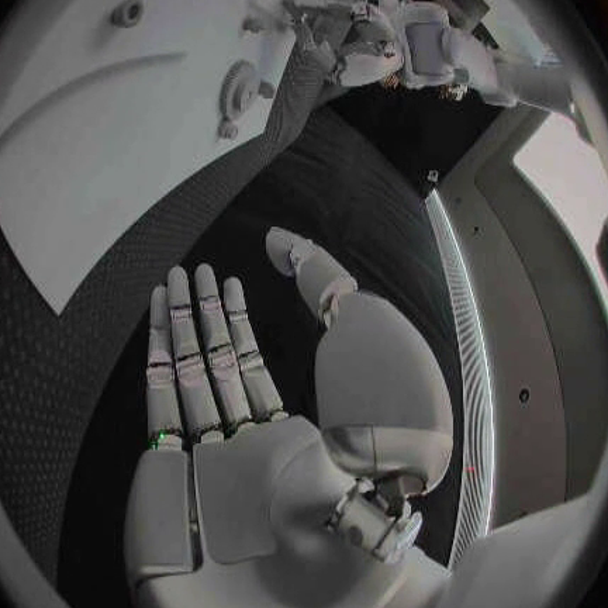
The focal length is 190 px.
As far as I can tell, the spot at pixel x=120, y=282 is 5.4 inches from the camera.
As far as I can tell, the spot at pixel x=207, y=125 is 6.2 inches from the camera.
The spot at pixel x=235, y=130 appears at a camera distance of 7.3 inches.
